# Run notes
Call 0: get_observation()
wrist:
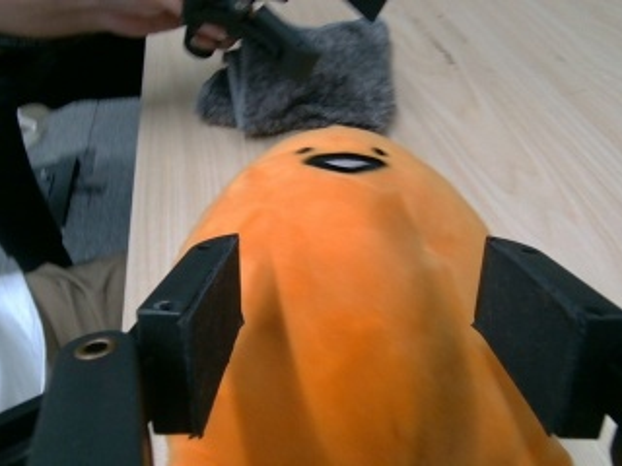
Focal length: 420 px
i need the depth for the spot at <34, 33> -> 12.2 inches.
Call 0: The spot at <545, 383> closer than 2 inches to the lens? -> No.
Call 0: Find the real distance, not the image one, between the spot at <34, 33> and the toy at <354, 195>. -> 12.2 inches.
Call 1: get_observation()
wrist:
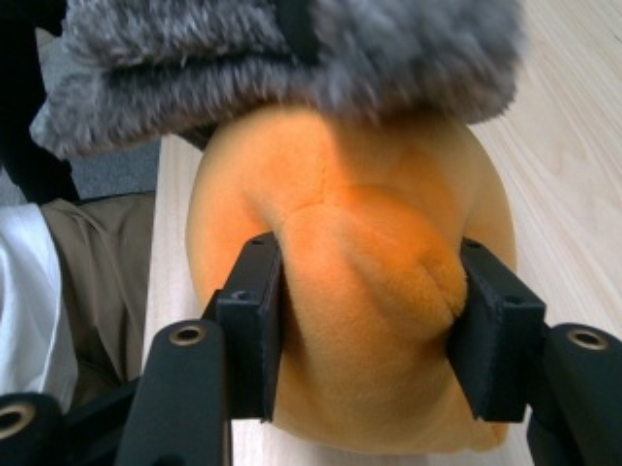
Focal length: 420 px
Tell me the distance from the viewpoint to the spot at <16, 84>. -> 15.2 inches.
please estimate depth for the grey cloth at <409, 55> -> 3.2 inches.
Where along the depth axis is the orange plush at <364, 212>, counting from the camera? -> 3.1 inches.
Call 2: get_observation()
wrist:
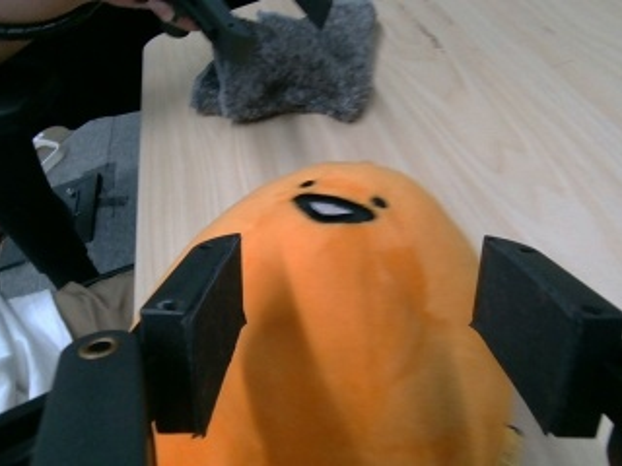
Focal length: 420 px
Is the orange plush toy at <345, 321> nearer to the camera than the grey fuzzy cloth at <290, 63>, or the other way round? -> The orange plush toy.
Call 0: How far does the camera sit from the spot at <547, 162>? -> 10.5 inches.
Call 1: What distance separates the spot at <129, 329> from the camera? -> 12.6 inches.
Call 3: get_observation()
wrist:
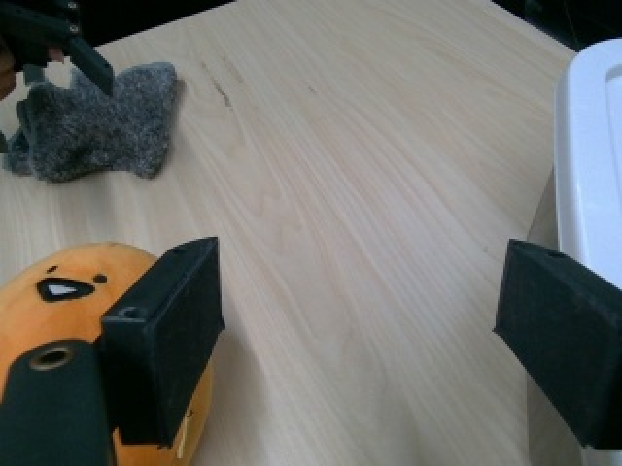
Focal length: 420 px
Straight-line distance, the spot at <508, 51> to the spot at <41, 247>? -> 18.9 inches.
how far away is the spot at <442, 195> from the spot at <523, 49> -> 8.9 inches.
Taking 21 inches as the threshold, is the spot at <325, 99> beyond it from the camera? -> No.
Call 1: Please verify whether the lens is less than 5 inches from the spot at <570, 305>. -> No.
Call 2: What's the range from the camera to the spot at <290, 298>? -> 3.7 inches.
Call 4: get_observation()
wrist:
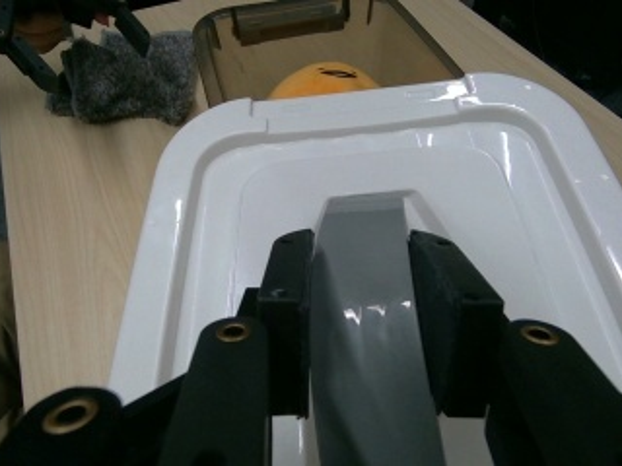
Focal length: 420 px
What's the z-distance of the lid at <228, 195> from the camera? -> 6.8 inches.
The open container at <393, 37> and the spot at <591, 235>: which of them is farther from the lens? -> The open container at <393, 37>.
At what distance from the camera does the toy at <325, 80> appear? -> 12.2 inches.
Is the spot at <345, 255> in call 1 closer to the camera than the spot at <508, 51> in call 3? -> Yes.
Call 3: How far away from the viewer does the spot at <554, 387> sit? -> 3.2 inches.
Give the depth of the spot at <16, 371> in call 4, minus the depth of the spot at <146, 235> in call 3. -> 3.5 inches.
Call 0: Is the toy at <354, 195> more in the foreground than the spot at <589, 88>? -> Yes.
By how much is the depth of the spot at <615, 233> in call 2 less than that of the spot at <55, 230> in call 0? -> 11.4 inches.
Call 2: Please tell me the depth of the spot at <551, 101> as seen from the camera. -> 11.1 inches.
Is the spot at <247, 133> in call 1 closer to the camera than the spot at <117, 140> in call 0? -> Yes.
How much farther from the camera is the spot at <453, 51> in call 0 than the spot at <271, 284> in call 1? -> 11.2 inches.
